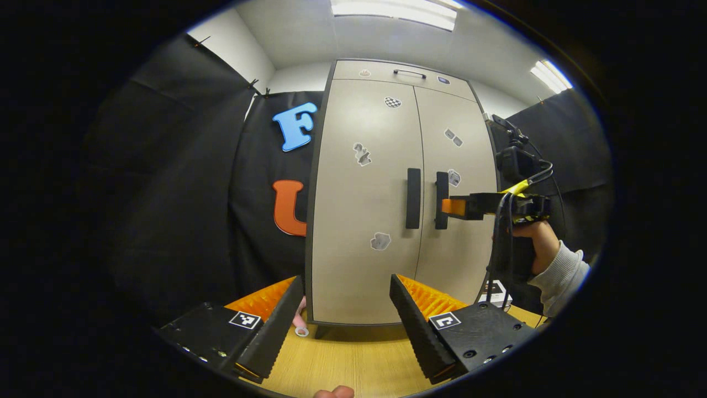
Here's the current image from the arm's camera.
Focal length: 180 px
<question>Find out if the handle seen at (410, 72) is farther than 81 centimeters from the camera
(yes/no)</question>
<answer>No</answer>
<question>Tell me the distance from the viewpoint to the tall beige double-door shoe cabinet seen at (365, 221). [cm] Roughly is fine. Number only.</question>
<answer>37</answer>
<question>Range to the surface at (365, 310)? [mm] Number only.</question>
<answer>361</answer>
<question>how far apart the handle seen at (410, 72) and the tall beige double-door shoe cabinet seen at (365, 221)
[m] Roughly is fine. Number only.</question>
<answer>0.53</answer>
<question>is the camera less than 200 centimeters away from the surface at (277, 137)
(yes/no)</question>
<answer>Yes</answer>
